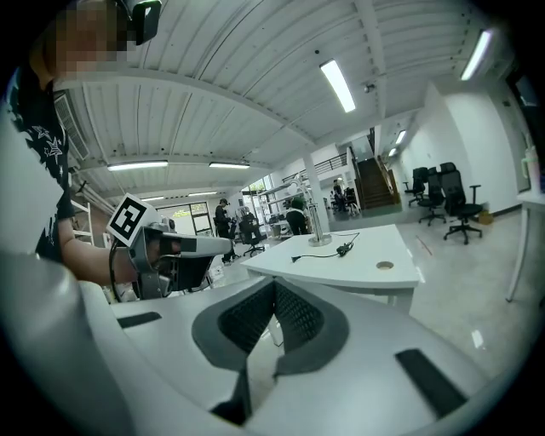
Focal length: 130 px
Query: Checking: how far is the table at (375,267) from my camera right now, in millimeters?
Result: 334 mm
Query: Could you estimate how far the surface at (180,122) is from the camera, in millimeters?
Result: 1607 mm
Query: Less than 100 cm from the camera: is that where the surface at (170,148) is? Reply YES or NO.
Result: NO
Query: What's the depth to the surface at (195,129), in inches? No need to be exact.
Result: 75 in
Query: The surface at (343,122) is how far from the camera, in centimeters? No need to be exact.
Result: 259 cm
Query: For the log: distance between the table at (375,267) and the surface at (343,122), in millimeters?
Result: 3676 mm
